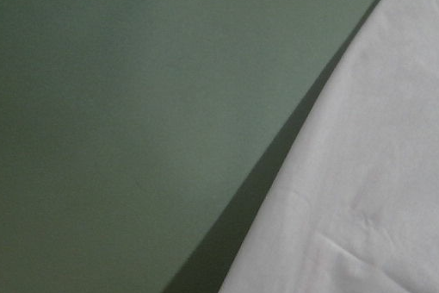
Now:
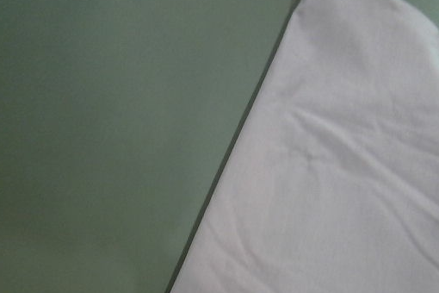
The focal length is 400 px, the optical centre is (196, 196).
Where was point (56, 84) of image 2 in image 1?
[80, 10]
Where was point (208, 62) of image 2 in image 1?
[270, 2]
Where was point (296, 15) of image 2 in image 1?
out of view
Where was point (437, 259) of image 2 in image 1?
out of view
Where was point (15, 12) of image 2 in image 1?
out of view
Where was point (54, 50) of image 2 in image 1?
out of view
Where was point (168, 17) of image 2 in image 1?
out of view
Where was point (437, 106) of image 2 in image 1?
out of view
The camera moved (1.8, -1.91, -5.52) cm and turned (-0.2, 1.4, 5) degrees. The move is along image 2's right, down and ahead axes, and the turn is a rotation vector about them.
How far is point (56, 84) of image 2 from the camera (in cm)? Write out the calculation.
Same point in image 1: (80, 10)
Lens distortion: small
Corrected for the turn = (80, 10) rotated by (0.2, -1.4, -5) degrees = (53, 18)
Shift in y = 18 - 84 = -66 px
Pixels from centre = 18 - 196 = -178 px
Depth = (focal length * move down - pixels from centre * move ahead) / shift = (400 * (-1.91) - (-178) * (-5.52)) / (-66) = (-764 - 982.56) / (-66) = -1746.56 / (-66) = 26.5 cm
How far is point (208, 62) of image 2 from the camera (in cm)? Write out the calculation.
Same point in image 1: (270, 2)
Lens distortion: small
Corrected for the turn = (270, 2) rotated by (0.2, -1.4, -5) degrees = (243, -4)
Shift in y = -4 - 62 = -66 px
Pixels from centre = -4 - 196 = -200 px
Depth = (focal length * move down - pixels from centre * move ahead) / shift = (400 * (-1.91) - (-200) * (-5.52)) / (-66) = (-764 - 1104) / (-66) = -1868 / (-66) = 28.3 cm
